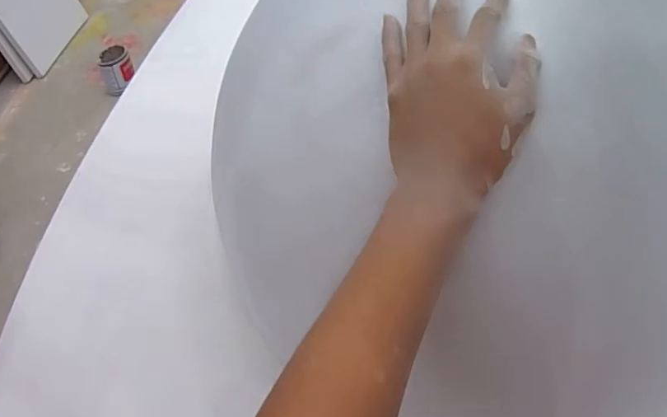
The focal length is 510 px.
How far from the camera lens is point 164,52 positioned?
3.514ft

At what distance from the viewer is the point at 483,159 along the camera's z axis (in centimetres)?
31.1

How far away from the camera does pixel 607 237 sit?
0.326m

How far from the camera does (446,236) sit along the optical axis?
0.965ft

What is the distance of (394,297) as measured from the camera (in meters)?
0.262

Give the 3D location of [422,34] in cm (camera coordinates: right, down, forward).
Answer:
(6.2, -12.6, 34.6)

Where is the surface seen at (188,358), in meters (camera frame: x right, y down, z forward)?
(-0.179, 0.182, 0.583)

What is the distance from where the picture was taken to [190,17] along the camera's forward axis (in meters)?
1.168

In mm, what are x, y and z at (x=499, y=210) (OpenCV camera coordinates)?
(118, 1, 346)

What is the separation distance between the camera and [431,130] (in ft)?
1.051

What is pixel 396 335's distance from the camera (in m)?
0.255

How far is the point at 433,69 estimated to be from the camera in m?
0.325
